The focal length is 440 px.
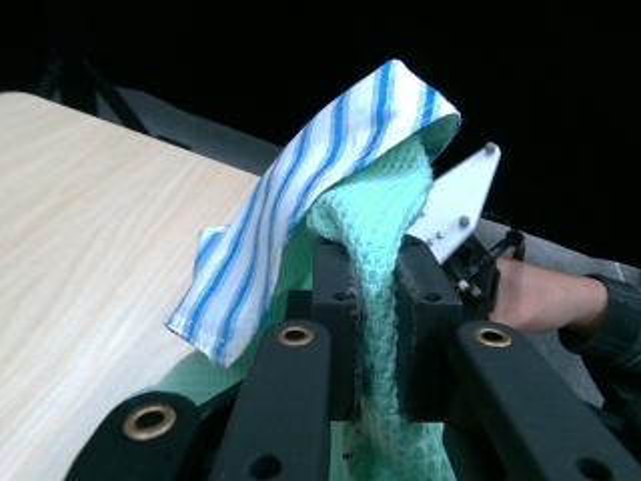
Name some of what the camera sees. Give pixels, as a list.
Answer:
- green fabric [375,301]

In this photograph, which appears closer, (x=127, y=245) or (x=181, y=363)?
(x=181, y=363)

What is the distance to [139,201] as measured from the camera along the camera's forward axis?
0.418 meters

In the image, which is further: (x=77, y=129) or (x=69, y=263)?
(x=77, y=129)

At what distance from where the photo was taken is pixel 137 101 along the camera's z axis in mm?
1614

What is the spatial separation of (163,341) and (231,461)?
0.289 meters

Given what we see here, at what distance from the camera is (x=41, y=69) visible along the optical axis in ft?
4.575

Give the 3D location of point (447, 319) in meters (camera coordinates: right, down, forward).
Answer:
(0.022, 0.014, 0.075)

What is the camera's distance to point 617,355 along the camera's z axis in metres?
0.337

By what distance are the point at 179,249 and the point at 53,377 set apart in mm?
141

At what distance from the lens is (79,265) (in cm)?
34.8

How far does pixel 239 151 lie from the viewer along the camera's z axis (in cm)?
150.3

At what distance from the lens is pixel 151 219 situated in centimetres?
40.5

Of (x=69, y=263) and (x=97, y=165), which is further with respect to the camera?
(x=97, y=165)

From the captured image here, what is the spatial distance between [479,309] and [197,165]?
335 mm

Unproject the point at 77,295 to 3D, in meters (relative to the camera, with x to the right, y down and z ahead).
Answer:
(-0.181, 0.041, 0.327)

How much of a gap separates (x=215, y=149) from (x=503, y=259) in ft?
4.271

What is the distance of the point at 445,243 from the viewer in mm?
261
